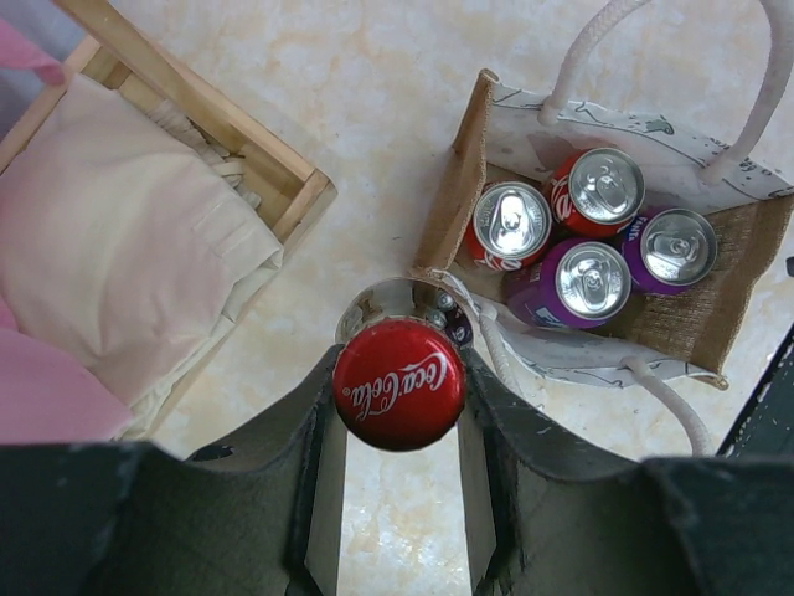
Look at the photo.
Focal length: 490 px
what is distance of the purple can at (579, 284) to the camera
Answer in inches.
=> 13.1 inches
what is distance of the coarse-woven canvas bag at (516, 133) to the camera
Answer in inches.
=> 14.5 inches
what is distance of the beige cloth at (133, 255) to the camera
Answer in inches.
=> 14.7 inches
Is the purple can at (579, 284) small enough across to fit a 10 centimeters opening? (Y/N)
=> Y
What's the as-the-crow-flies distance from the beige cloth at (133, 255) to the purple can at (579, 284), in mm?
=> 335 millimeters
